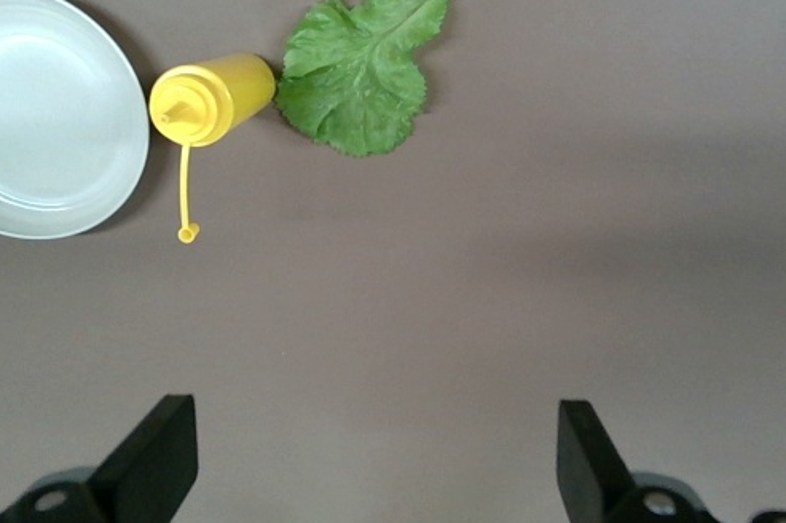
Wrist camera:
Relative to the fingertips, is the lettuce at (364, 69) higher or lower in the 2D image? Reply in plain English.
In the 2D image, the lettuce at (364, 69) appears higher than the fingertips.
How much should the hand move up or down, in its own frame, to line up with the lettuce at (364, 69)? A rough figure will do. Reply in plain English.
Relative to where the jaws point in the wrist view, the lettuce at (364, 69) is 115 mm up.
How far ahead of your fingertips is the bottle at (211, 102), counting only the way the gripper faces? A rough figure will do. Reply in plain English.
The gripper's remaining advance to be level with the bottle at (211, 102) is 196 mm.
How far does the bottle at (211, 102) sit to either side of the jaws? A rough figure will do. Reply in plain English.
For the fingers to line up with the bottle at (211, 102), the hand should shift 107 mm to the left.
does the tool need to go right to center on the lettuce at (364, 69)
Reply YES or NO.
NO
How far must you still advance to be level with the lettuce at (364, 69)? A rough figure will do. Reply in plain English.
The gripper's remaining advance to be level with the lettuce at (364, 69) is 327 mm.
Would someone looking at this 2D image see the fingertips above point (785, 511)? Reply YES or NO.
YES.
